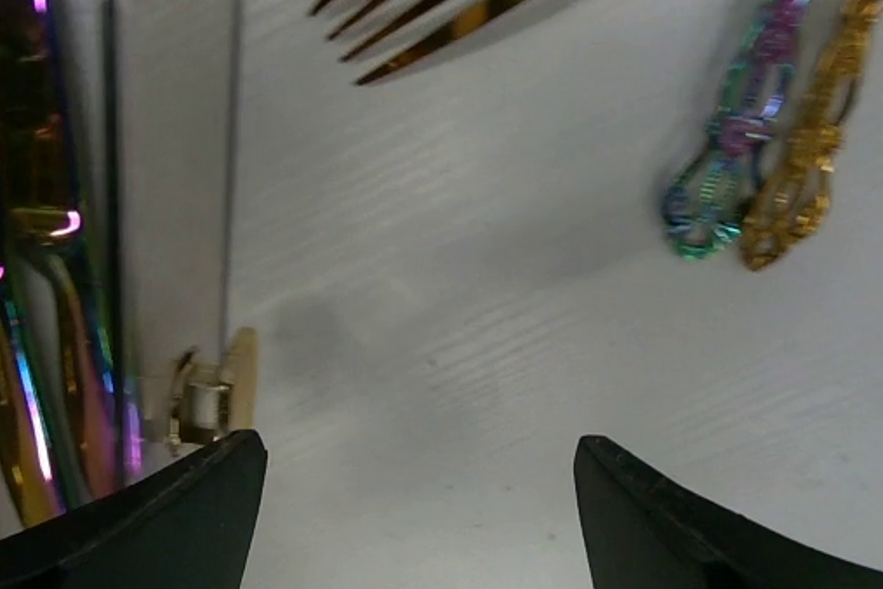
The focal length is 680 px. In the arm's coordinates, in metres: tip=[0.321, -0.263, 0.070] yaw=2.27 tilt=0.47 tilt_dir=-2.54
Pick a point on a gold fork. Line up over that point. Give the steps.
Gold fork: pixel (478, 16)
Where the gripper would land: (416, 360)
Error right in the picture ≈ 0.015 m
Error up in the picture ≈ 0.088 m
Picture right, in the arm's axes = (cos(yaw), sin(yaw)) = (cos(2.27), sin(2.27)) = (-0.644, 0.765)
Picture up, in the arm's axes = (-sin(yaw), cos(yaw)) = (-0.765, -0.644)
Move = error right × picture right + error up × picture up = 0.015 × (-0.644, 0.765) + 0.088 × (-0.765, -0.644) = (-0.077, -0.045) m
New position = tip + move = (0.321, -0.263) + (-0.077, -0.045) = (0.244, -0.308) m
Distance to move = √((-0.077)² + (-0.045)²) = 0.089 m
Already lined up (within 0.02 m)? 0.089 ≥ 0.02, so no
